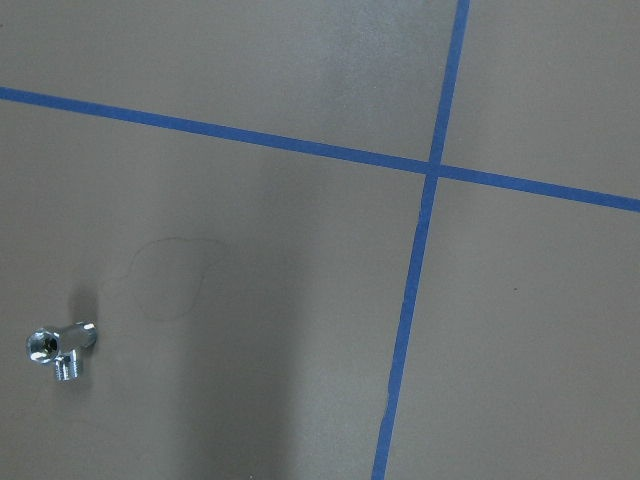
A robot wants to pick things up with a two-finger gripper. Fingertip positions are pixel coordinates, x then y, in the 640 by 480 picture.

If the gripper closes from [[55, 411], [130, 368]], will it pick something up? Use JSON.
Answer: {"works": false, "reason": "misses"}

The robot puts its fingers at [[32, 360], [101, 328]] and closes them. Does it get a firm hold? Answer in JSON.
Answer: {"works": true}

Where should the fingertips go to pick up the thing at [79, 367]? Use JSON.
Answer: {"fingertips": [[31, 373], [104, 325]]}

